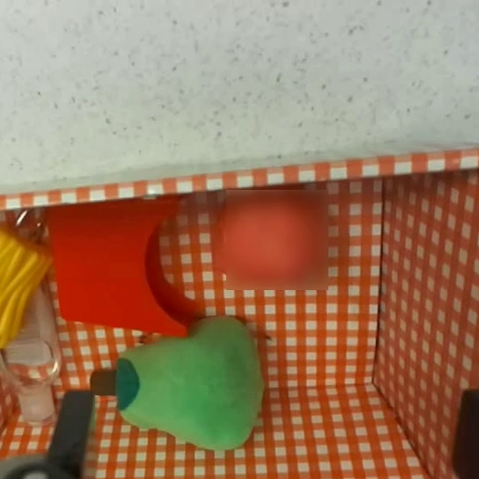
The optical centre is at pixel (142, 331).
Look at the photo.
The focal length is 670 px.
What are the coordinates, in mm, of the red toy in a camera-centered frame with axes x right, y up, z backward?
[57, 39, -289]
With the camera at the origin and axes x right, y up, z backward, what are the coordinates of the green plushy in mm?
[26, -26, -328]
